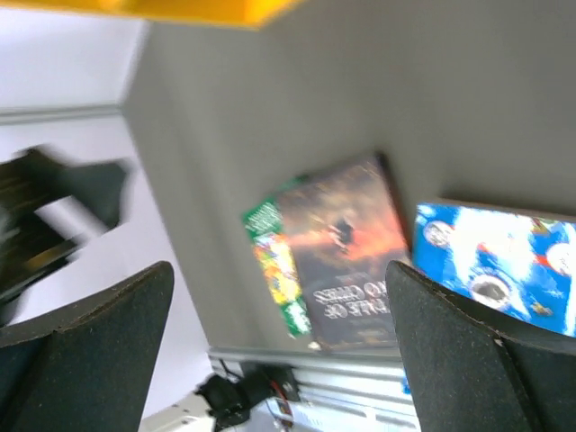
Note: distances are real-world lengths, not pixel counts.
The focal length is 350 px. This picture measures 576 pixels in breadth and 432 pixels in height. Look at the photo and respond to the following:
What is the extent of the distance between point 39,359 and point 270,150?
1.508ft

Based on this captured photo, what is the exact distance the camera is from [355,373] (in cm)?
49.7

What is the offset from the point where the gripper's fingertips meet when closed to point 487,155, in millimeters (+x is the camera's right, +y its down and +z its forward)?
(170, -73, 142)

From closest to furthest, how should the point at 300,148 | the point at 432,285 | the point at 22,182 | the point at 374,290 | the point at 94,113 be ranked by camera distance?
1. the point at 432,285
2. the point at 22,182
3. the point at 374,290
4. the point at 300,148
5. the point at 94,113

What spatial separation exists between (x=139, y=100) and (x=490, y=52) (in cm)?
80.1

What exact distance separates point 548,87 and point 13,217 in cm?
41.1

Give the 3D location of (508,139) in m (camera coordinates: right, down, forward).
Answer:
(0.175, -0.063, 0.276)

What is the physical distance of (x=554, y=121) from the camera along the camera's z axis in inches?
9.87

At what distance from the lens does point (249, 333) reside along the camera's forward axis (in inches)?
28.51

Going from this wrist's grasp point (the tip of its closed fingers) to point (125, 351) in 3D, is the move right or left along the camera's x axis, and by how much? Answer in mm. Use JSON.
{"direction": "left", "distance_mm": 44}

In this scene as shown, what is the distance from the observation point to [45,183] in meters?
0.29

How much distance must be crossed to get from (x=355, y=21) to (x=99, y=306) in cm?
35.8

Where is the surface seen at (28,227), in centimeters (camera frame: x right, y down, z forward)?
(-20.8, 0.7, 27.9)

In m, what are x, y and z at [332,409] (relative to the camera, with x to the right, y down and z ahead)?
(0.072, 0.307, 0.563)

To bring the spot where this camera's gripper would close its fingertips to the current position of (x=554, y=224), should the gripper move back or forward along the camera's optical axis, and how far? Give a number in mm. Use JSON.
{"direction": "forward", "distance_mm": 101}

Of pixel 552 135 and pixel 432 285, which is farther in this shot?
pixel 552 135

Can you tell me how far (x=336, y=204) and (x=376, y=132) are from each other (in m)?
0.09

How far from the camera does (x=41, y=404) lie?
2.66 inches

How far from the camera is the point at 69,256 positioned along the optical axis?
28.9 centimetres

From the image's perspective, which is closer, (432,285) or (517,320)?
(517,320)

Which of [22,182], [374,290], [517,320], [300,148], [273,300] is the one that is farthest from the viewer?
[273,300]

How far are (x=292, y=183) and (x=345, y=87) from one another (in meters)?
0.15

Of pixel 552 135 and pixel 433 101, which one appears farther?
pixel 433 101

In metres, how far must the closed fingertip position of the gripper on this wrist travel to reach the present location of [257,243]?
0.38

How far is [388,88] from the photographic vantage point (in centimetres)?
34.3

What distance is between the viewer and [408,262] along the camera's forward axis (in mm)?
359

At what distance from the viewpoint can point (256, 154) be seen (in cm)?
53.8
